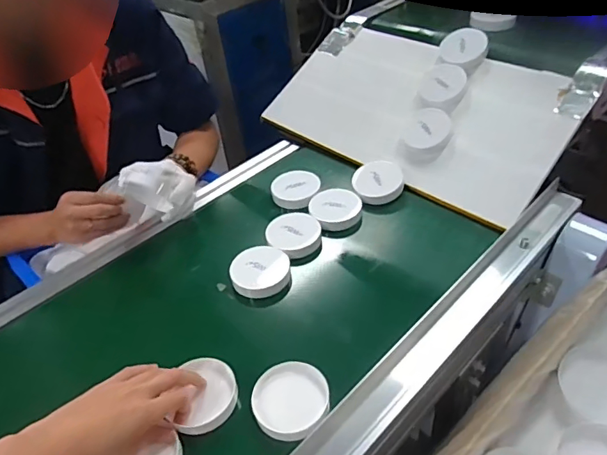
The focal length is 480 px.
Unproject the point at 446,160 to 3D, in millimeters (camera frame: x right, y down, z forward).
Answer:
(222, -103, 744)

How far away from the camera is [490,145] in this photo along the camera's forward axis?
0.727m

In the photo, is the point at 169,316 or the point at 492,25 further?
the point at 492,25

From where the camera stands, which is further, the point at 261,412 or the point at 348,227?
the point at 348,227

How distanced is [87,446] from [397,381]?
0.301m

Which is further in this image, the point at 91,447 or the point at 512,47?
the point at 512,47

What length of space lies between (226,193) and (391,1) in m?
0.583

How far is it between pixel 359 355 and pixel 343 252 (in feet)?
0.478

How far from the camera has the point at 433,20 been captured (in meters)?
1.006

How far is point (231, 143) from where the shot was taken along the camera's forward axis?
1.290 meters

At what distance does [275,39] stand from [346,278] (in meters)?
0.819

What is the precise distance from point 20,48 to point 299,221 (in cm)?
58.0

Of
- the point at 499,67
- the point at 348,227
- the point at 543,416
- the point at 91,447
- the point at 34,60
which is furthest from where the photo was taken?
the point at 34,60

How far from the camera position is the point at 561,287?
0.651 m

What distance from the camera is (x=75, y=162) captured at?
0.890 meters

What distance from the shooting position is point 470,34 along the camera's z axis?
807 millimetres

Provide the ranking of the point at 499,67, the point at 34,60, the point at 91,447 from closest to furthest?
the point at 91,447 → the point at 499,67 → the point at 34,60

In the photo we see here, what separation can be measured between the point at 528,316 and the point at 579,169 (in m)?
1.072

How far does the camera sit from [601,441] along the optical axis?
0.432 metres

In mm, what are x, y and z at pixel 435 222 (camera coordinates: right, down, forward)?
(189, -7, 688)

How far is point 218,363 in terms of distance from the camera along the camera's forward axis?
0.541m

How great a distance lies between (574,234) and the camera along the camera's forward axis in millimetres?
652

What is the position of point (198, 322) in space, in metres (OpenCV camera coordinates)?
(-0.154, 0.140, 0.717)
